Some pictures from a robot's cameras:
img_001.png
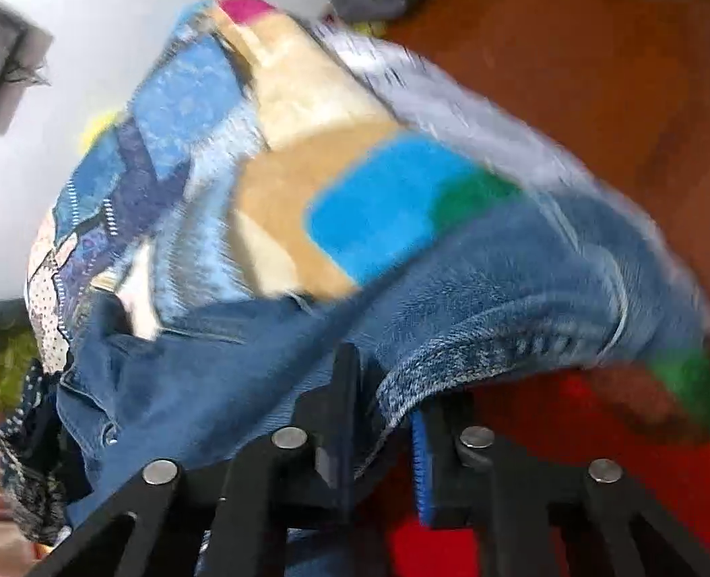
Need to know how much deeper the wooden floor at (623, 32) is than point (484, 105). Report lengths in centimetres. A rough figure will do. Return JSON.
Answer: {"estimate_cm": 20}
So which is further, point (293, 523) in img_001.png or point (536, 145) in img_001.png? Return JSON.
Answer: {"estimate": "point (536, 145) in img_001.png"}
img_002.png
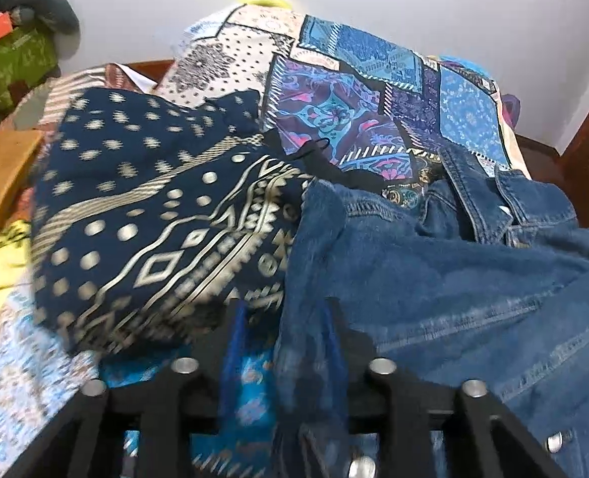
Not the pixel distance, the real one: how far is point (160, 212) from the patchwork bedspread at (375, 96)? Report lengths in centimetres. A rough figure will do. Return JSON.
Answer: {"estimate_cm": 43}
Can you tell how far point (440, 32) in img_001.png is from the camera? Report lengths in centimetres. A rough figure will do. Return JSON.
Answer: {"estimate_cm": 99}
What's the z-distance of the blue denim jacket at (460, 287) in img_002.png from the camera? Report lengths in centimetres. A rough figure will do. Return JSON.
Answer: {"estimate_cm": 22}
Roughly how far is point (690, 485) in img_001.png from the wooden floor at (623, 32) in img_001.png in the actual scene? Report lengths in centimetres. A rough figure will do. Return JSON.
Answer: {"estimate_cm": 97}
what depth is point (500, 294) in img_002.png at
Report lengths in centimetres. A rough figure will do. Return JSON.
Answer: {"estimate_cm": 22}
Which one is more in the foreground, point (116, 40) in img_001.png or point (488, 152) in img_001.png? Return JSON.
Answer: {"estimate": "point (488, 152) in img_001.png"}
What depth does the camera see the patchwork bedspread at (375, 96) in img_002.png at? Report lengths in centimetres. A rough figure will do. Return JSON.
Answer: {"estimate_cm": 47}
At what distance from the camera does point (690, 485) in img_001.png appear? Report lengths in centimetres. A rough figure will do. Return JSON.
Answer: {"estimate_cm": 9}
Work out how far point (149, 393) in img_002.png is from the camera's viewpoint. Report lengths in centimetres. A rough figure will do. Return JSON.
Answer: {"estimate_cm": 6}
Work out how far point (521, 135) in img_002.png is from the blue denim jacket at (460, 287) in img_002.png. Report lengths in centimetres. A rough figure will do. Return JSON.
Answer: {"estimate_cm": 206}
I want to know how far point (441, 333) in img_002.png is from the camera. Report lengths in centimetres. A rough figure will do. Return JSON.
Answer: {"estimate_cm": 21}
